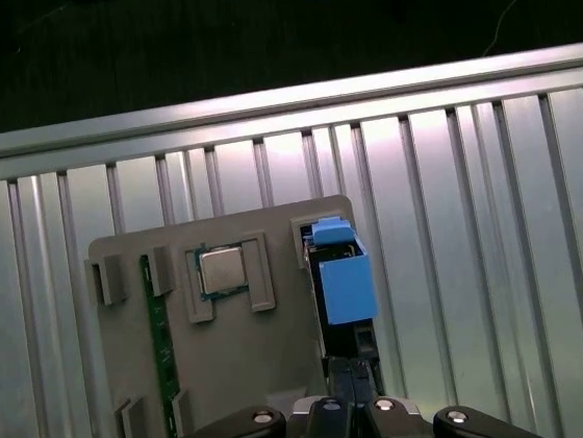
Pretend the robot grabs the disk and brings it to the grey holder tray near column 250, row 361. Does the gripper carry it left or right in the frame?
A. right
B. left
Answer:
B
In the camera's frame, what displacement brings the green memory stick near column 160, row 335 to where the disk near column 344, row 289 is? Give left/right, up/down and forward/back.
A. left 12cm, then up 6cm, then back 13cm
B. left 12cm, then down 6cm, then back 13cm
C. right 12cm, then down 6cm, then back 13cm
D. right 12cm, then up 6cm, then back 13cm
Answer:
D
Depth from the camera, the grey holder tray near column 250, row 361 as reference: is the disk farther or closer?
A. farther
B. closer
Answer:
B
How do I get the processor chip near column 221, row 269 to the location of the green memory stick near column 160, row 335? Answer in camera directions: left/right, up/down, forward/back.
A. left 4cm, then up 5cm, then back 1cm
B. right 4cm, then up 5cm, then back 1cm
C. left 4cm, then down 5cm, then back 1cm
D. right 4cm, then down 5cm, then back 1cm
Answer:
C
